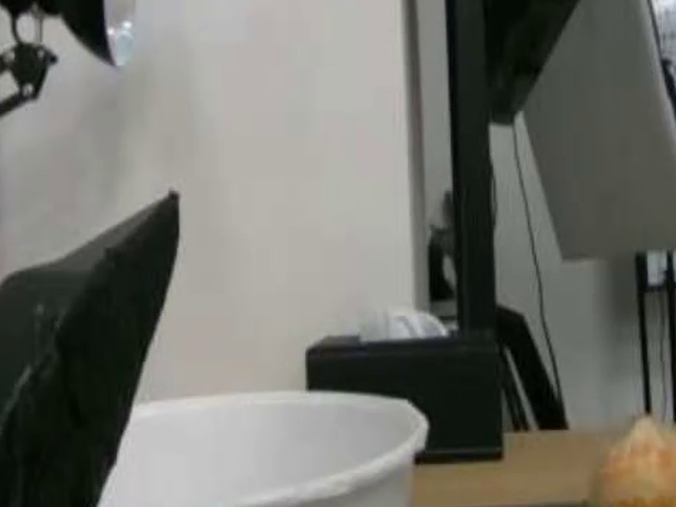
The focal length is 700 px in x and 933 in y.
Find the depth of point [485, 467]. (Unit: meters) 0.669
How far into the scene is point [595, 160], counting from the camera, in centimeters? 182.9
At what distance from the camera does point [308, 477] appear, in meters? 0.441
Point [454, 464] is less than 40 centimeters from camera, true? no
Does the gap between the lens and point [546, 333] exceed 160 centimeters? yes
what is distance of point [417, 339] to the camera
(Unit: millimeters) 731
